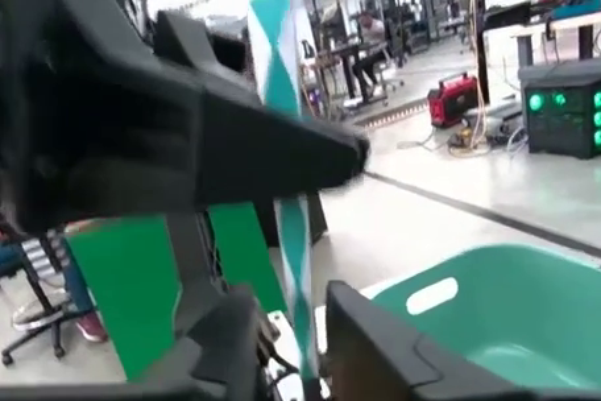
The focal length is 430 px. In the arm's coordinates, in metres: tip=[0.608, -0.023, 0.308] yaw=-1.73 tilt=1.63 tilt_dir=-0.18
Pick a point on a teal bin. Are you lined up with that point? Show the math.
Teal bin: pixel (544, 318)
Going straight down, the gripper lands at: (288, 307)
Error right in the picture ≈ 0.216 m
Error up in the picture ≈ 0.270 m (as if seen from straight overhead; perspective puts the point's pixel below the landing spot)
Picture right, in the arm's axes = (cos(yaw), sin(yaw)) = (cos(-1.73), sin(-1.73)) = (-0.159, -0.987)
Picture up, in the arm's axes = (-sin(yaw), cos(yaw)) = (0.987, -0.159)
Move = error right × picture right + error up × picture up = 0.216 × (-0.159, -0.987) + 0.270 × (0.987, -0.159) = (0.232, -0.256) m
New position = tip + move = (0.608, -0.023) + (0.232, -0.256) = (0.840, -0.279) m
Distance to move = √(0.232² + (-0.256)²) = 0.345 m
Lined up (within 0.02 m)? 0.345 ≥ 0.02, so no
